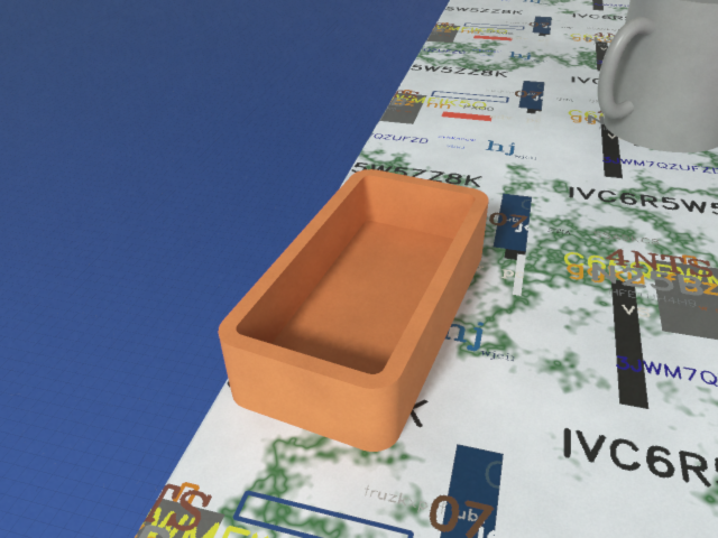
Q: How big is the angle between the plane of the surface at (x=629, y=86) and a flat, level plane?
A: around 89 degrees
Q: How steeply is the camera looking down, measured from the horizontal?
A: around 38 degrees
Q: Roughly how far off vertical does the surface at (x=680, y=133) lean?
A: around 1 degree
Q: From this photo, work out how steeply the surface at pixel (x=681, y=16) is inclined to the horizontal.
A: around 90 degrees
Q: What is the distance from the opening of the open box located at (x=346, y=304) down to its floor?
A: around 30 mm
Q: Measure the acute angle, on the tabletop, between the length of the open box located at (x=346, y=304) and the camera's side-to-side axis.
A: around 67 degrees
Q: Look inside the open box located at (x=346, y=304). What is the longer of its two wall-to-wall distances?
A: around 136 mm
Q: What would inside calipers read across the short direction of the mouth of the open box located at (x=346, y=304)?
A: around 63 mm
